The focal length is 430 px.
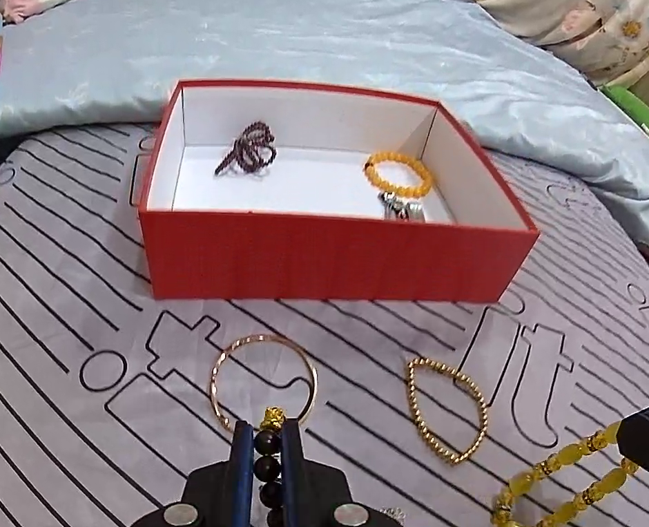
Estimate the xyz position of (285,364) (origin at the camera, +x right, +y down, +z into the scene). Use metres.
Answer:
(-0.020, 0.053, 0.218)

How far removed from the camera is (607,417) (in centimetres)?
23.0

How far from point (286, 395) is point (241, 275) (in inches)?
2.72

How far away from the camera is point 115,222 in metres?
0.269

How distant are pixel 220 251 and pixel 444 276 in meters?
0.131

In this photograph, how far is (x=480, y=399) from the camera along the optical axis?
0.222m

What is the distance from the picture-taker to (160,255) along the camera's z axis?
208mm

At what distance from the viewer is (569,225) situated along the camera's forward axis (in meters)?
0.379

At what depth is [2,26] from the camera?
21.55 inches

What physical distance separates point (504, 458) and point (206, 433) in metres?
0.161

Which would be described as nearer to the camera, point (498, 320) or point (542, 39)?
point (498, 320)

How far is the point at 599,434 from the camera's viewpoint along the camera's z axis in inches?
5.83

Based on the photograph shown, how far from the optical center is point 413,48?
60.3 centimetres

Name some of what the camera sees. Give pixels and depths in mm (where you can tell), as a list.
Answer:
- yellow bead bracelet (561, 488)
- gold bangle (265, 383)
- bed (22, 357): 185 mm
- red box (333, 258): 228 mm

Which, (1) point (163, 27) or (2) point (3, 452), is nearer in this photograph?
(2) point (3, 452)

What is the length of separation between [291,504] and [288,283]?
0.166 m

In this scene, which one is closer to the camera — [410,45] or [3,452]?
[3,452]

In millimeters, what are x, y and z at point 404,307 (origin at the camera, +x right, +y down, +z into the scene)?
(50, 26, 261)
